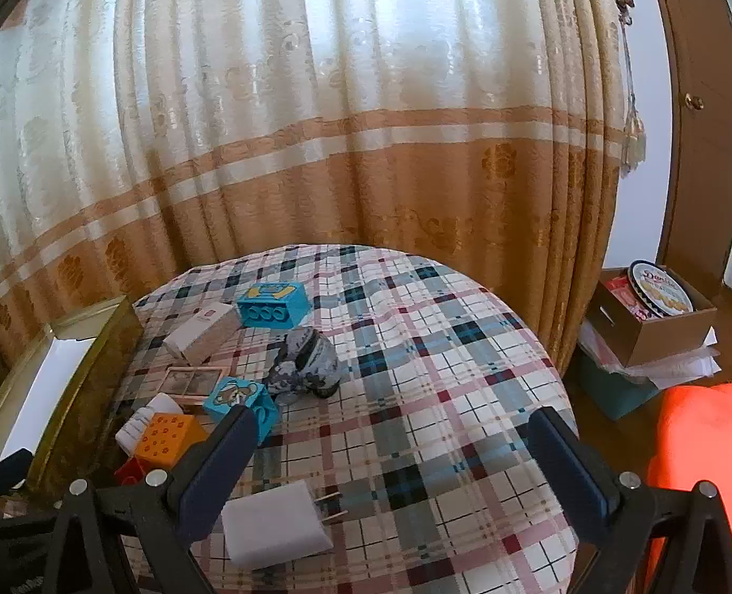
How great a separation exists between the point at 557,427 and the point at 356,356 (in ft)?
0.640

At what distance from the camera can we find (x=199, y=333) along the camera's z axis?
287 mm

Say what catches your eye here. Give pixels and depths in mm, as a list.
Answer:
- white charger plug [275,524]: 127 mm

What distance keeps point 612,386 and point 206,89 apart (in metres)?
1.126

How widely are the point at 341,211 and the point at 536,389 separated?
430mm

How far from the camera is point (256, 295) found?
0.321 meters

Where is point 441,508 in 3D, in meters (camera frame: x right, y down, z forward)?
(0.037, 0.107, 0.137)

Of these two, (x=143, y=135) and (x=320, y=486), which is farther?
(x=143, y=135)

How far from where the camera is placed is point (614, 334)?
660mm

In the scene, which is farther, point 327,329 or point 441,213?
point 441,213

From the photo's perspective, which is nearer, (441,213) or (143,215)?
(143,215)

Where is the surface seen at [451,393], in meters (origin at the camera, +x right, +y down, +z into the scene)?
(0.056, 0.064, 0.205)

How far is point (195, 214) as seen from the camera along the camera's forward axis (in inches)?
19.65

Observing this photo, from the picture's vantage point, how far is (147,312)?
15.33 inches

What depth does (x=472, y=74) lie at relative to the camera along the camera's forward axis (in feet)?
1.572

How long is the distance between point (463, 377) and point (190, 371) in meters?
0.225

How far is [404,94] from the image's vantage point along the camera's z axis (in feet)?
1.663

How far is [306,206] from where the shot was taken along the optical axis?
19.40 inches
